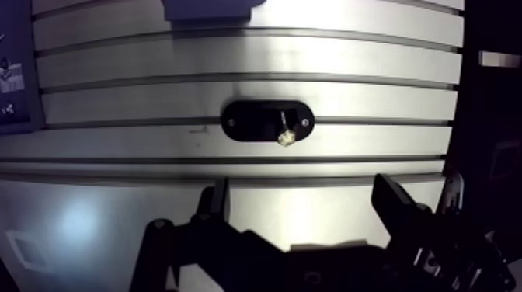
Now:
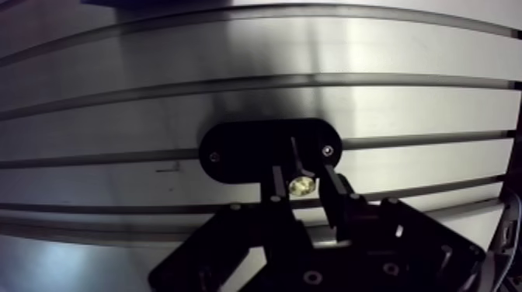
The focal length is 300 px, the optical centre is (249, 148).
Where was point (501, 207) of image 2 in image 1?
[442, 180]
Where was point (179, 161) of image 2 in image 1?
[206, 125]
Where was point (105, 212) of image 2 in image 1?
[146, 162]
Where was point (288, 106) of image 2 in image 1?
[280, 92]
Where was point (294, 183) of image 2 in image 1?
[282, 136]
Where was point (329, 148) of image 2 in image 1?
[306, 121]
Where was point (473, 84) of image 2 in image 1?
[416, 84]
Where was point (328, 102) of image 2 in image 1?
[307, 91]
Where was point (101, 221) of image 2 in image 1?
[141, 169]
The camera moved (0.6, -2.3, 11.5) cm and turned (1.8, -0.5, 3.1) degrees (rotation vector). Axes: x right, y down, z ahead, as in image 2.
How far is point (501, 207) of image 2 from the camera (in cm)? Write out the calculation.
In image 1: (442, 180)
Lens distortion: too large to triangulate
Depth ≈ 23.2 cm
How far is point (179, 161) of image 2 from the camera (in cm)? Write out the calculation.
In image 1: (206, 125)
Lens distortion: small
Corrected for the turn = (206, 125) rotated by (-1.8, 0.5, -3.1) degrees = (208, 137)
Parallax in x = 208 - 179 = 29 px
Pixels from centre = 208 - 249 = -41 px
Depth = (focal length · move right - pixels from centre · move ahead) / parallax = (300 · 0.6 - (-41) · 11.5) / 29 = (180 - (-471.5)) / 29 = 651.5 / 29 = 22.5 cm
